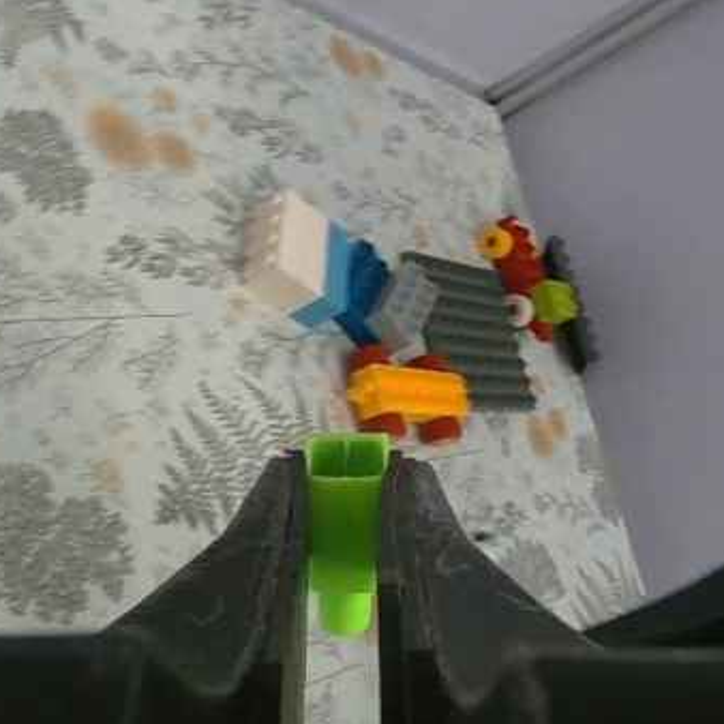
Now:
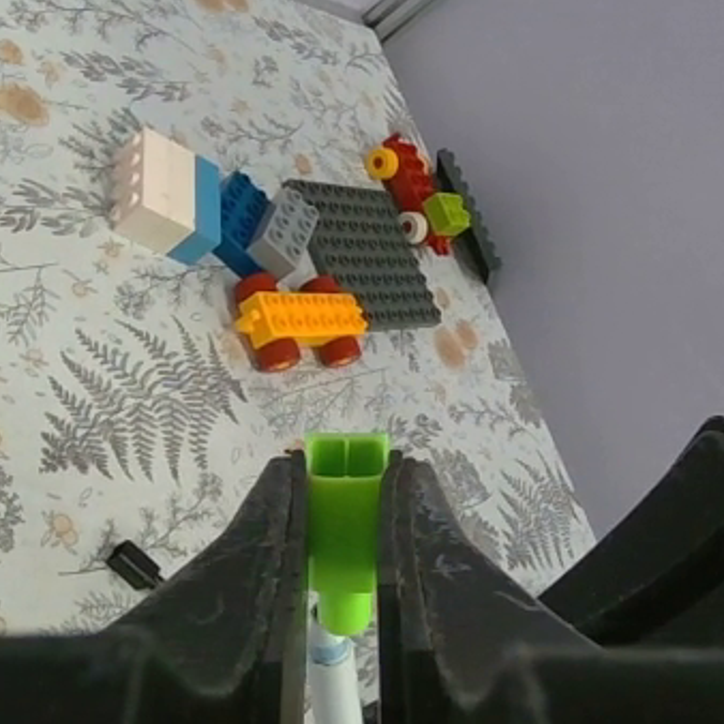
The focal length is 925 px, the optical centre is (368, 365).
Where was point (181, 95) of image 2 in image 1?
[316, 157]
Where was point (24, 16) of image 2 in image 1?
[183, 66]
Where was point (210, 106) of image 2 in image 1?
[342, 170]
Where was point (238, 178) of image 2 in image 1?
[363, 246]
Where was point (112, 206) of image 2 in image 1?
[245, 262]
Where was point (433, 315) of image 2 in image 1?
[528, 402]
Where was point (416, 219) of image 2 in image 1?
[523, 303]
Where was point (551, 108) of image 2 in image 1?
[666, 207]
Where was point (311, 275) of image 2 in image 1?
[421, 351]
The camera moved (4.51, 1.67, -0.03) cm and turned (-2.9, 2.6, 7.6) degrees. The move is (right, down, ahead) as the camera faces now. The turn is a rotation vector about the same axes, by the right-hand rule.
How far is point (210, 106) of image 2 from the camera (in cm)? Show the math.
Match in image 1: (342, 170)
Lens distortion: small
Corrected for the turn = (342, 170) rotated by (2.9, -2.6, -7.6) degrees = (270, 128)
Shift in x = 270 − 210 = 60 px
Pixels from centre = 270 − 368 = -98 px
Depth = (focal length × move right − pixels from centre × move ahead) / shift = (925 × 4.51 − (-98) × (-0.03)) / 60 = (4171.75 − 2.94) / 60 = 4168.81 / 60 = 69.5 cm
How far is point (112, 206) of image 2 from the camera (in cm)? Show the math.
Match in image 1: (245, 262)
Lens distortion: small
Corrected for the turn = (245, 262) rotated by (2.9, -2.6, -7.6) degrees = (185, 234)
Shift in x = 185 − 112 = 73 px
Pixels from centre = 185 − 368 = -183 px
Depth = (focal length × move right − pixels from centre × move ahead) / shift = (925 × 4.51 − (-183) × (-0.03)) / 73 = (4171.75 − 5.49) / 73 = 4166.26 / 73 = 57.1 cm
